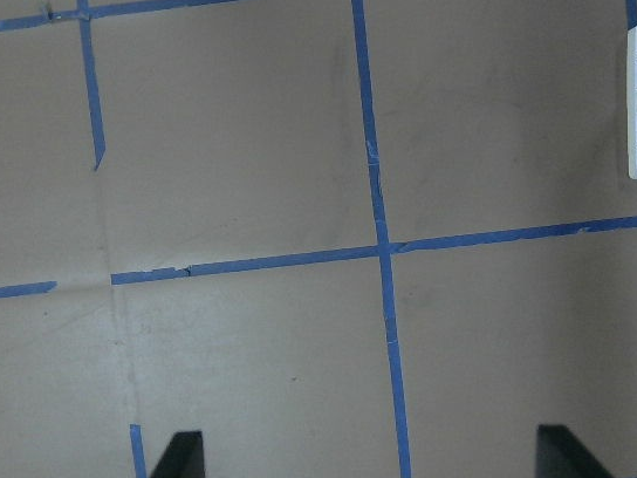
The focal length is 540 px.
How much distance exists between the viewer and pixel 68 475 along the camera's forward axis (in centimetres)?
51.1

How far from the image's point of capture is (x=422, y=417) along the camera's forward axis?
495 mm

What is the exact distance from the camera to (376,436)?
19.61 inches

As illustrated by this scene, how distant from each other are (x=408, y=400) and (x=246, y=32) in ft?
1.182

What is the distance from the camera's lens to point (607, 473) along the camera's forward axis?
0.117 m

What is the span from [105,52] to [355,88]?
0.224 m

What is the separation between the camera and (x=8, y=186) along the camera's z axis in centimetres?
49.8

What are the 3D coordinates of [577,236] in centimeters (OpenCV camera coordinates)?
(23.0, -0.3, 48.1)

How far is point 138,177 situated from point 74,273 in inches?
4.20

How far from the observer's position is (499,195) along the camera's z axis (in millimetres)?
482

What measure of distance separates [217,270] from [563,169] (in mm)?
321

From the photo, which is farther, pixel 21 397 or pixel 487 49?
pixel 21 397

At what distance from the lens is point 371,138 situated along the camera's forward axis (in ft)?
1.586

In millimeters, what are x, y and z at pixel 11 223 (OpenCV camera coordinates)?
(-280, -14, 500)

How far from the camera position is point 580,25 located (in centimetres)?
47.1

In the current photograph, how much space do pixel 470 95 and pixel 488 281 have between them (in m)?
0.166

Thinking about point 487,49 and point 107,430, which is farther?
point 107,430

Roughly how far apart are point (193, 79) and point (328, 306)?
0.236 metres

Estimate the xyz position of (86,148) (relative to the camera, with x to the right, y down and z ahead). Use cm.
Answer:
(-20.9, -8.2, 49.4)

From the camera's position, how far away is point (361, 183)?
0.486m
